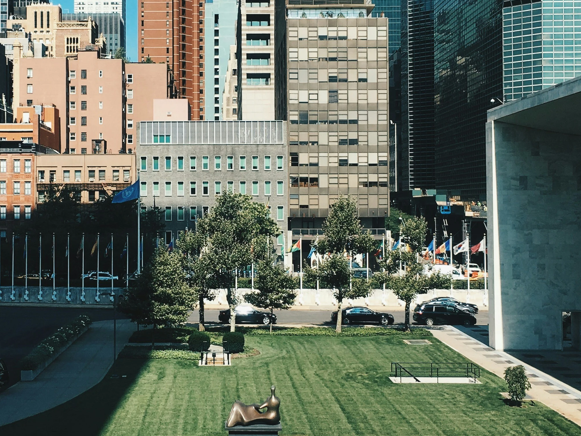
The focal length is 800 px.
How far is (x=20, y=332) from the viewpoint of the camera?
53758 mm

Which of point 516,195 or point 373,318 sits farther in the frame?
point 373,318

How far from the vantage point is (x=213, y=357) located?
4465 cm

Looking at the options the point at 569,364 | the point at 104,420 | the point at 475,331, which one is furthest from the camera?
the point at 475,331

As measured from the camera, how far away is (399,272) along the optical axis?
80.5m

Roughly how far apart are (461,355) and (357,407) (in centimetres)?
1373

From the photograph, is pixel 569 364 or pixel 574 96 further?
pixel 569 364

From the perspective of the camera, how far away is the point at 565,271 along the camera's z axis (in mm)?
48900

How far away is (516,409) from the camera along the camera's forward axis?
35.0 m

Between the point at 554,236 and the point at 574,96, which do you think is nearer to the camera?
the point at 574,96

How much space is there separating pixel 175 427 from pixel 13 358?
17.3 meters

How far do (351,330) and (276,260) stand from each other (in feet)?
57.1

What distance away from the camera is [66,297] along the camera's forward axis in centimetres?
7037

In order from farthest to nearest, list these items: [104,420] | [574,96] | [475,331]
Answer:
[475,331] → [574,96] → [104,420]

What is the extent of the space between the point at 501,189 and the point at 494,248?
343cm

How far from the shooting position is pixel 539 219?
48495 mm

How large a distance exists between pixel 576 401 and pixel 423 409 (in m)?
7.15

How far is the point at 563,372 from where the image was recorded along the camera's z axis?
141 ft

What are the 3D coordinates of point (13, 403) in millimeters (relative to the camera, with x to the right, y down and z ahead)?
(-12252, 8218, 34571)

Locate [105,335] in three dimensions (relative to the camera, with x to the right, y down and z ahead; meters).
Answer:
(-12.37, 7.87, 52.73)

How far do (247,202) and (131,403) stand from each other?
25655 millimetres

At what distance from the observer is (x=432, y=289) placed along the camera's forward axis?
68.9 m

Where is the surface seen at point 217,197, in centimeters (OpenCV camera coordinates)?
(-559, -157, 6015)
